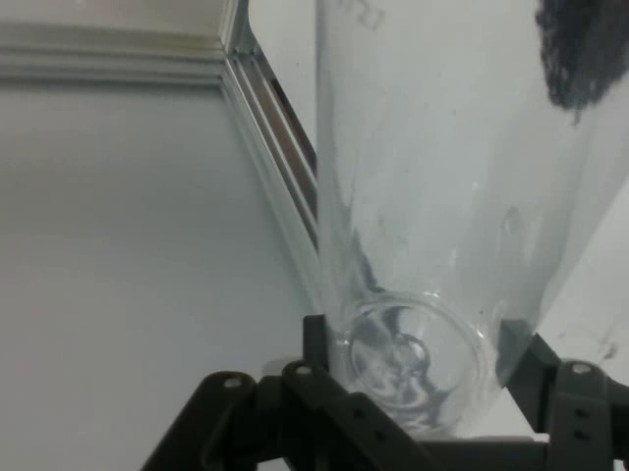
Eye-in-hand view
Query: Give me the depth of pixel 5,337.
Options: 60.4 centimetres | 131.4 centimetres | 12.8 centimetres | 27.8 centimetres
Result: 60.4 centimetres
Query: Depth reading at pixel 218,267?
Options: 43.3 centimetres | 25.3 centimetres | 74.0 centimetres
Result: 74.0 centimetres
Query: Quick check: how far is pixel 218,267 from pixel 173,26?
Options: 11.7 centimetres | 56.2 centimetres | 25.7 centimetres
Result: 56.2 centimetres
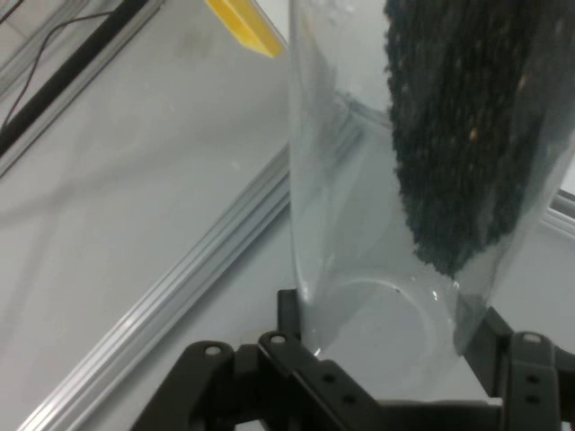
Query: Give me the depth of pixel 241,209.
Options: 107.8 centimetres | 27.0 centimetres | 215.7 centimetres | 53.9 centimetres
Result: 107.8 centimetres
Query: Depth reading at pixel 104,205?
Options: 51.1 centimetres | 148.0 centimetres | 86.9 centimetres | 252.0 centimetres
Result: 148.0 centimetres
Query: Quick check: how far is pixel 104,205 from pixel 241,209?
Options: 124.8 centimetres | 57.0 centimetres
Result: 57.0 centimetres
